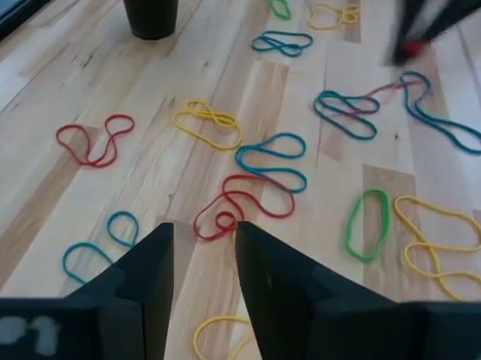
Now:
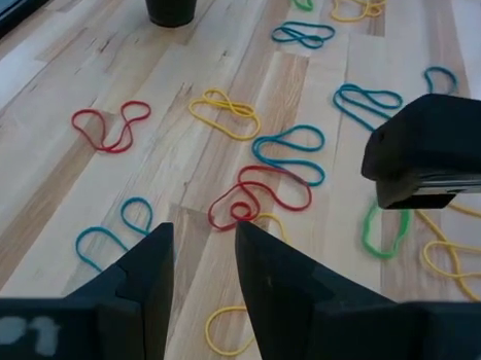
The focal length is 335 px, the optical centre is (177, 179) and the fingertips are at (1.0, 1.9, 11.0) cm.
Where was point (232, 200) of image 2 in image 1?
[217, 210]
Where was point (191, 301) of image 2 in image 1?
[180, 310]
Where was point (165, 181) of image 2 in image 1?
[150, 194]
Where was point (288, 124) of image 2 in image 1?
[270, 133]
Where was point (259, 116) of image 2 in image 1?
[241, 125]
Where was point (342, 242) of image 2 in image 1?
[325, 247]
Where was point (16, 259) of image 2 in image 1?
[4, 277]
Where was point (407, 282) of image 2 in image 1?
[389, 283]
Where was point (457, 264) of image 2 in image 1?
[437, 264]
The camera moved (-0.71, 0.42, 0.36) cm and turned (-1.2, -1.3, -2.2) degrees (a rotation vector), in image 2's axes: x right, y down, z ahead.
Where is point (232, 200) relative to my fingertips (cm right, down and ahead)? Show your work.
In image 1: (217, 210)
Lens distortion: small
With the camera's turn undone = (217, 210) rotated by (1.2, 1.3, 2.2) degrees = (224, 205)
Shift in x = 224 - 232 = -8 px, too small to triangulate
Depth ≈ 29.1 cm
Right of the camera = (x - centre x) · depth / focal length = (232 - 177) · 29.1 / 335 = 4.8 cm
Down from the camera = (y - centre y) · depth / focal length = (200 - 179) · 29.1 / 335 = 1.8 cm
Offset = (right, down, depth) - fingertips = (4.8, 1.8, 29.1) - (1.0, 1.9, 11.0) = (3.8, -0.1, 18.1) cm
Between the fingers? no
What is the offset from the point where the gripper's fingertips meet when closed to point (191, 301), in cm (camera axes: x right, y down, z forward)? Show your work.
In image 1: (180, 310)
Lens distortion: small
With the camera's turn undone = (180, 310) rotated by (1.2, 1.3, 2.2) degrees = (183, 302)
Shift in x = 183 - 191 = -8 px, too small to triangulate
Depth ≈ 24.0 cm
Right of the camera = (x - centre x) · depth / focal length = (191 - 177) · 24.0 / 335 = 1.0 cm
Down from the camera = (y - centre y) · depth / focal length = (301 - 179) · 24.0 / 335 = 8.7 cm
Offset = (right, down, depth) - fingertips = (1.0, 8.7, 24.0) - (1.0, 1.9, 11.0) = (0.0, 6.8, 13.0) cm
Between the fingers? no
